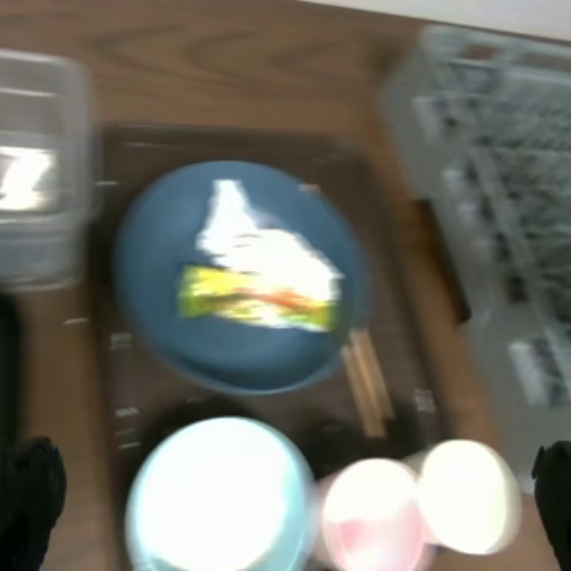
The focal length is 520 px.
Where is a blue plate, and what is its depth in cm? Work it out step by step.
Location: (248, 359)
Opposite edges: (133, 208), (343, 342)
Size in pixels = √((343 - 133)² + (342 - 208)²) = 249 px
Physical size ≈ 19.9 cm
Depth = focal length · physical size / size in pixels = 520 · 19.9 / 249 = 41.6 cm
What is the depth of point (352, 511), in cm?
37.1
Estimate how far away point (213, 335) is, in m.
0.43
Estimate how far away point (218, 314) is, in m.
0.43
